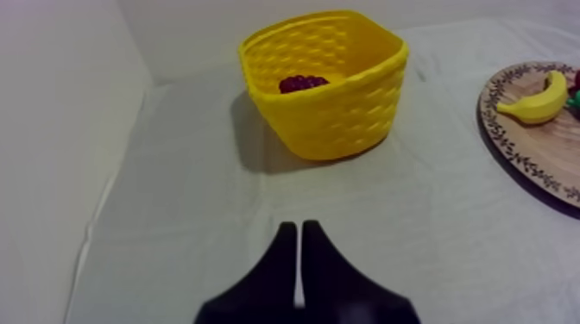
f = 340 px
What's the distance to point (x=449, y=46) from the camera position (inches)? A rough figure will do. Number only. 22
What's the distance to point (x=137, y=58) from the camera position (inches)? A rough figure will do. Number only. 26
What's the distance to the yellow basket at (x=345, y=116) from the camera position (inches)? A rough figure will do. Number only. 14
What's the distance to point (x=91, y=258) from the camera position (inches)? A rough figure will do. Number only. 15
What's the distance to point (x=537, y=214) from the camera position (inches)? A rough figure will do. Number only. 11
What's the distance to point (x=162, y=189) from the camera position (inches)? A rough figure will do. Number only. 18
